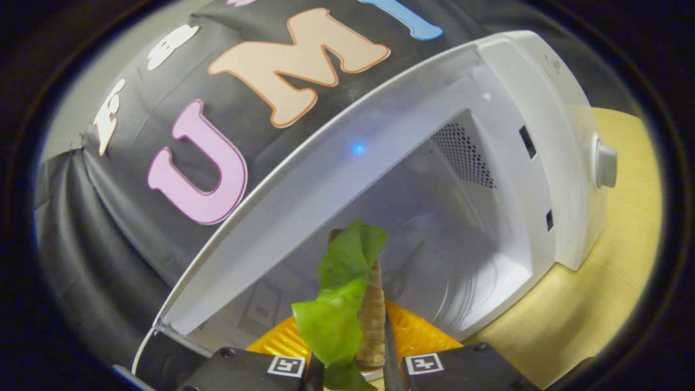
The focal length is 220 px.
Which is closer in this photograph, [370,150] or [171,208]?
[370,150]

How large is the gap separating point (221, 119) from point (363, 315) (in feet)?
1.721

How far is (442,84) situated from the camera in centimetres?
7.6

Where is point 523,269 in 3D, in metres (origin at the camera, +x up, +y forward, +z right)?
(-0.077, 0.138, 0.175)

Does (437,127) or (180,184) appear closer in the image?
(437,127)

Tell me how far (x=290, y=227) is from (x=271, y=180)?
23 mm

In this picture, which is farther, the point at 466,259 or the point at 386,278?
the point at 386,278

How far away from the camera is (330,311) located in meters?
0.077

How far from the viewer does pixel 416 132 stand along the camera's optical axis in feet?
0.266

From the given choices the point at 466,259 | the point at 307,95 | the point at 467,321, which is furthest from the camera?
the point at 307,95

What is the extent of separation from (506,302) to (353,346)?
16.8cm

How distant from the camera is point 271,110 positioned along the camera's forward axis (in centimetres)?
41.7

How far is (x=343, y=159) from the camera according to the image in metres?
0.080

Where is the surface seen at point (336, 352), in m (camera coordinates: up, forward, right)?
(-0.078, 0.067, -0.005)

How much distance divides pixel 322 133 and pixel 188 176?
53.1 centimetres

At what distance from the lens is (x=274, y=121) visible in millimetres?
424

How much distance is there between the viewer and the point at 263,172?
452 millimetres

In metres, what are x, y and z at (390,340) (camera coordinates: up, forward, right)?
(-0.080, 0.078, 0.021)

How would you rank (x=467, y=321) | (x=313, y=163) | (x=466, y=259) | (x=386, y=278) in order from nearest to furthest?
(x=313, y=163)
(x=467, y=321)
(x=466, y=259)
(x=386, y=278)

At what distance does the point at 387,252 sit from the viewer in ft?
0.951

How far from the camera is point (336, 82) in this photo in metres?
0.413

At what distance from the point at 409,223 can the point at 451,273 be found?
0.378 feet

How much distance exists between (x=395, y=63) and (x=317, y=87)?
0.684 feet
